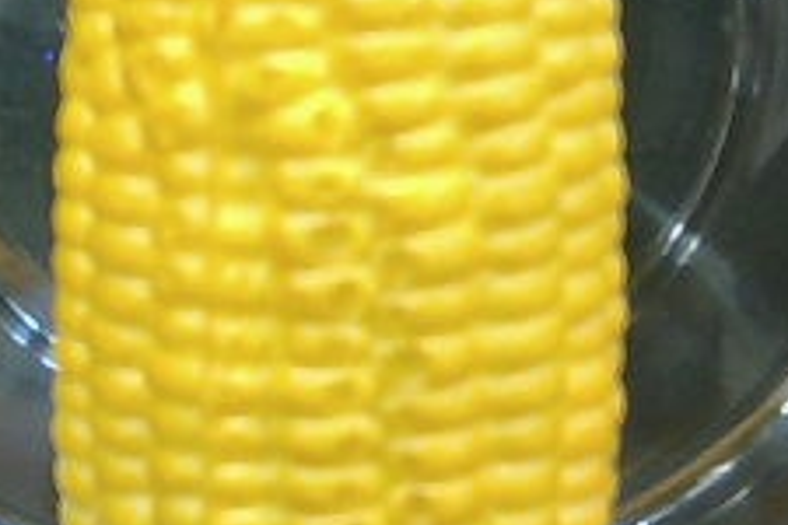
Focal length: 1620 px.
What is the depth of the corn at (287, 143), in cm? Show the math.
Real span ≈ 4.4 cm
Opposite edges: (61, 143), (621, 143)
Span in pixels = 621 - 61 = 560 px
Depth = focal length · real span / span in pixels = 1620 · 4.4 / 560 = 12.7 cm
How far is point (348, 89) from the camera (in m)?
0.116
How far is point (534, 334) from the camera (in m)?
0.123
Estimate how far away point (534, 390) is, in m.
0.124
